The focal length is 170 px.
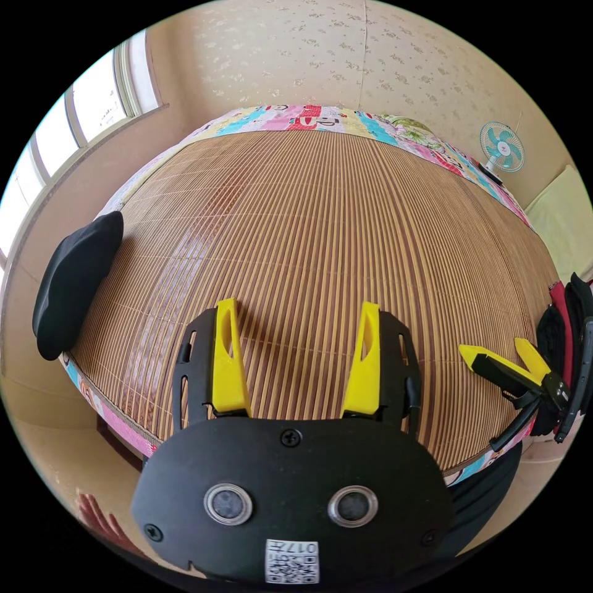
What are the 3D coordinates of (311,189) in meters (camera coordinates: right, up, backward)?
(0.019, 0.177, -0.238)

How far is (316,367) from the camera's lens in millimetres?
138

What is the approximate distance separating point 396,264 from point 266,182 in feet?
0.788

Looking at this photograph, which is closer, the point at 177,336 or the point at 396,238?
the point at 177,336

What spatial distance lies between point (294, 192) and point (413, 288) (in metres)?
0.213

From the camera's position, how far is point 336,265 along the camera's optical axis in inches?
7.06

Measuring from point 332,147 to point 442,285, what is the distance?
40.1cm

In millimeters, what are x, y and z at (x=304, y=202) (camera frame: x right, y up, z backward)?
(9, 142, -224)

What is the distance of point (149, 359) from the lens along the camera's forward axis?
13.8 centimetres

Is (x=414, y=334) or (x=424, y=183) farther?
(x=424, y=183)

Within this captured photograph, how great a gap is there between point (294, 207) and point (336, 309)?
0.156 meters

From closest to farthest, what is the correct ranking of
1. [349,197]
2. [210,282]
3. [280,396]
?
[280,396], [210,282], [349,197]

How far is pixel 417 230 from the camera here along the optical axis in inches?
8.19

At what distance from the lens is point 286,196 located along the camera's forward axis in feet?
0.759

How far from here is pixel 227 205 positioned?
228 mm

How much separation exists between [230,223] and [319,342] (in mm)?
188

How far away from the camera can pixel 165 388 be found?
127 millimetres

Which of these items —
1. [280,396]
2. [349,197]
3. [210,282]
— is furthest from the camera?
[349,197]

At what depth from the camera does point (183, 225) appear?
216 mm

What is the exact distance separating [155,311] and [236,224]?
0.483ft

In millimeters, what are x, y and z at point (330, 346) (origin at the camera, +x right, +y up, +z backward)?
(27, -37, -145)

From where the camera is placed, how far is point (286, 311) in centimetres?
15.8

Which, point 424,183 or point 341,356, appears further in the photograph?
point 424,183
